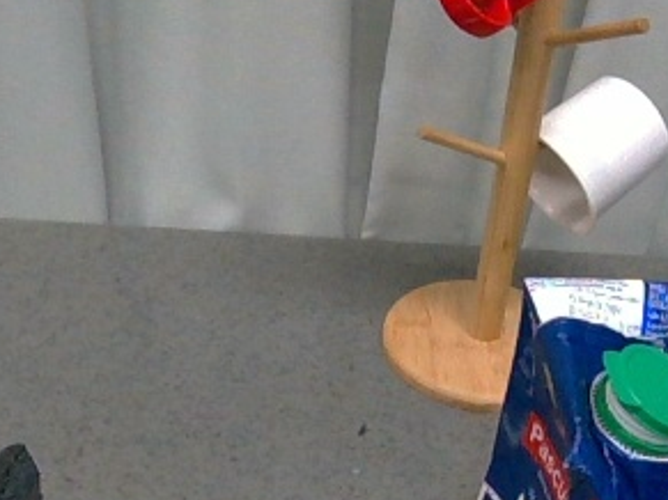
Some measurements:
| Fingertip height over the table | 28 cm |
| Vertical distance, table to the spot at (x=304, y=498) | 0 cm |
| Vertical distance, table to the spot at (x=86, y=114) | 9 cm |
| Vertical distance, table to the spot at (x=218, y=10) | 17 cm |
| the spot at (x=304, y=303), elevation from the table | 0 cm |
